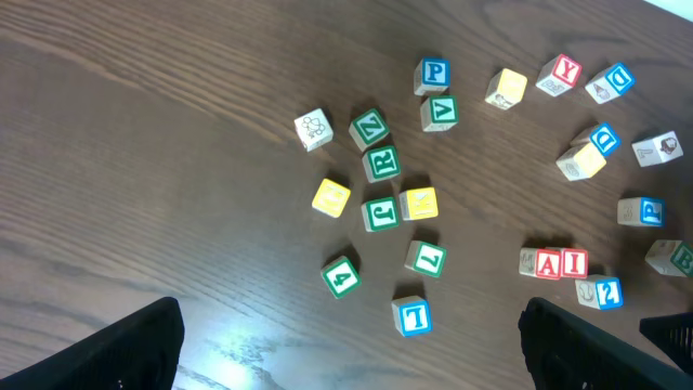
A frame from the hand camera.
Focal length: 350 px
- end effector proximity winner the yellow cube at pixel (332, 194) vs the red-edged block at pixel (549, 271): The yellow cube.
